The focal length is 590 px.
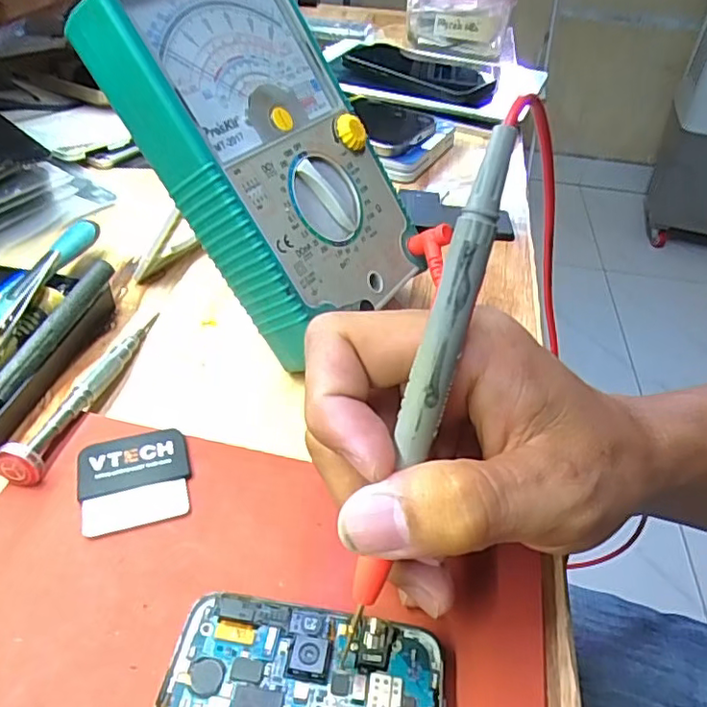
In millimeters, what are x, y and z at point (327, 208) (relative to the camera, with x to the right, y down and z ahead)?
(-12, -66, 271)

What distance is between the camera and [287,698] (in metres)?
0.163

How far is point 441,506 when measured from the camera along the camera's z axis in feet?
0.458

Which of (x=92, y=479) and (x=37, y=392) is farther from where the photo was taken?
(x=37, y=392)

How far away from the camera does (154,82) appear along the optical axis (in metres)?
0.221

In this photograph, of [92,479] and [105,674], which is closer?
[105,674]

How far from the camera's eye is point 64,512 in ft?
0.686

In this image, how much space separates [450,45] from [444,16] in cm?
3.3

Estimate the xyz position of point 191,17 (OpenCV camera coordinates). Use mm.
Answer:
(-66, -137, 241)

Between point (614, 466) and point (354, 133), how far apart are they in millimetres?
197

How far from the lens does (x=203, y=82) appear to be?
240mm

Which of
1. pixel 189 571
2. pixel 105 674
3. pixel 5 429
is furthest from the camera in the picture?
pixel 5 429

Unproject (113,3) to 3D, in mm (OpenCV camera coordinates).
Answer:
(-86, -125, 212)

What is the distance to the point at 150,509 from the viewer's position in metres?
0.212

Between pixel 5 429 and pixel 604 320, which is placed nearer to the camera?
pixel 5 429

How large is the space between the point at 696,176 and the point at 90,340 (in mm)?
1854

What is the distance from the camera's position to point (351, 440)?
0.149 m

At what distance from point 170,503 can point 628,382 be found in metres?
1.627

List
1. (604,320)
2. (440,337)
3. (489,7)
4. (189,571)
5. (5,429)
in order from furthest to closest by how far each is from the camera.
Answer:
(604,320) → (489,7) → (5,429) → (189,571) → (440,337)

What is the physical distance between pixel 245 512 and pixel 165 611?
4.2cm

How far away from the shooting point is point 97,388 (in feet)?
0.835

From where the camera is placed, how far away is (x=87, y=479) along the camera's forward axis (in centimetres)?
21.9

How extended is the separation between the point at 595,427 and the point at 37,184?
33.5cm
